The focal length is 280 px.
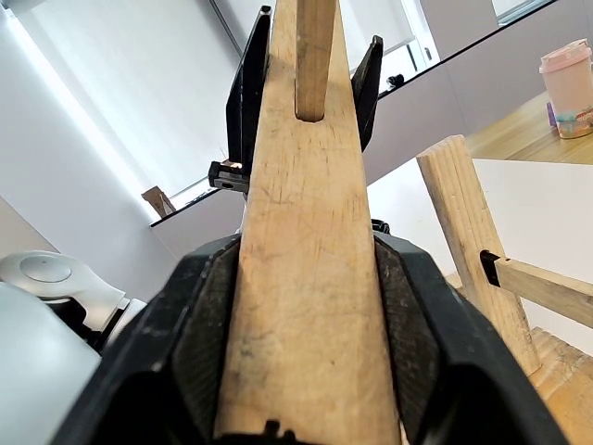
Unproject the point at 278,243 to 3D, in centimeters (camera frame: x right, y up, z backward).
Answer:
(-0.7, -0.3, -8.6)

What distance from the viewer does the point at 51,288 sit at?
275 mm

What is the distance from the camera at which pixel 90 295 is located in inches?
11.60

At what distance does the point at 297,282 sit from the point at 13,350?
0.250 metres

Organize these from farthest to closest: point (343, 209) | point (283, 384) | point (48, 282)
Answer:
point (48, 282) → point (343, 209) → point (283, 384)

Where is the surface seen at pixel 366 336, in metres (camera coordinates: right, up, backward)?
(0.017, -0.027, -0.073)

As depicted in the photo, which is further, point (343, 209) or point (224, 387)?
point (343, 209)

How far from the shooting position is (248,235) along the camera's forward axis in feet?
0.285

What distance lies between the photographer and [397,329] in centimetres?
7.0

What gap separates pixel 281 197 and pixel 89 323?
0.296 metres

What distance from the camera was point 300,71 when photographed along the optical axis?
104 millimetres

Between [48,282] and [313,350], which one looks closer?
[313,350]

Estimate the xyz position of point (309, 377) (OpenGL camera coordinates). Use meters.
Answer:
(0.002, -0.035, -0.068)

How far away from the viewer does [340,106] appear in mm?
121

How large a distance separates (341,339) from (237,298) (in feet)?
0.099

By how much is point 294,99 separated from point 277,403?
11.0 centimetres

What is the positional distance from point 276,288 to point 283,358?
18 mm

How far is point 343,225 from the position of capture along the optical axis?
0.297 feet

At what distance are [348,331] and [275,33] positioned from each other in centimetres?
15.3

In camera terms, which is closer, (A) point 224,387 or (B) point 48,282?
(A) point 224,387

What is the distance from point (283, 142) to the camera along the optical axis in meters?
0.108

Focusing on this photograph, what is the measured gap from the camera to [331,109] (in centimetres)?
11.9

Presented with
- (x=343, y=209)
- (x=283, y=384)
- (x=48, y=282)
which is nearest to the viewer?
(x=283, y=384)
